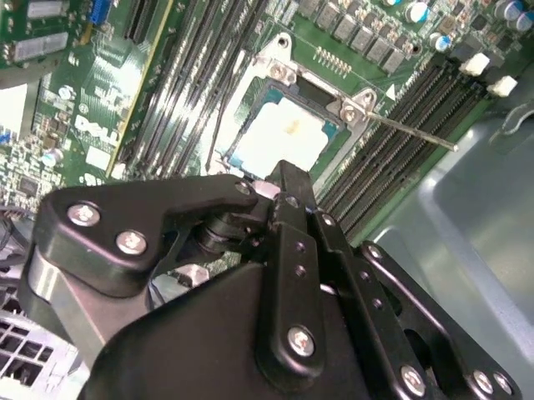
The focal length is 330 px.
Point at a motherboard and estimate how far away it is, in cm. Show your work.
Location: (163, 89)
Edge pixels: (32, 120), (476, 120)
Size in pixels = 476 - 32 = 444 px
Real size ≈ 26.4 cm
Depth = focal length * real size / size in pixels = 330 * 26.4 / 444 = 19.6 cm
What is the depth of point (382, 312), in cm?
8.3
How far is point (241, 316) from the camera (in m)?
0.069
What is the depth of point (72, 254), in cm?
6.4
